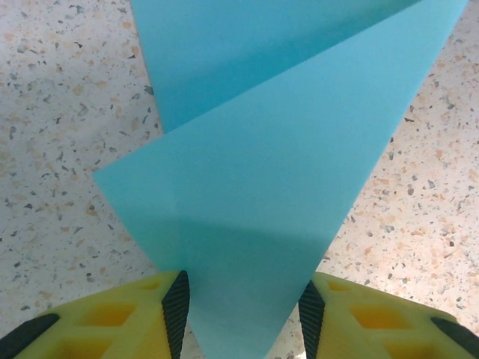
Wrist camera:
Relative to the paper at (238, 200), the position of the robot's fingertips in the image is lower.
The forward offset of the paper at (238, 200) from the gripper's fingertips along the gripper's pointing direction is 0.9 inches.
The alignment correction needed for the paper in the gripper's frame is 0.1 inches left and 0.7 inches up.
